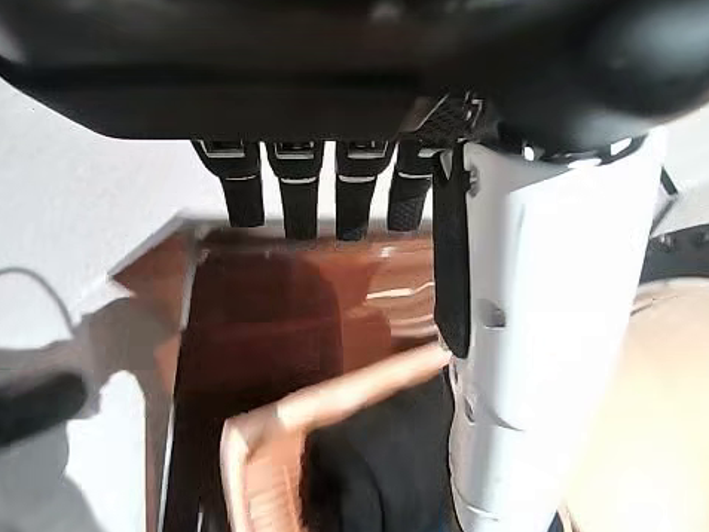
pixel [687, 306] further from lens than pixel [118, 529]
no

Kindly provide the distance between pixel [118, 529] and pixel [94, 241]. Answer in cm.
32.8 cm

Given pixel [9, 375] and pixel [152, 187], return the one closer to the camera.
pixel [9, 375]

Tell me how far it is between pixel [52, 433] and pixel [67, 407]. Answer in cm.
2.8 cm

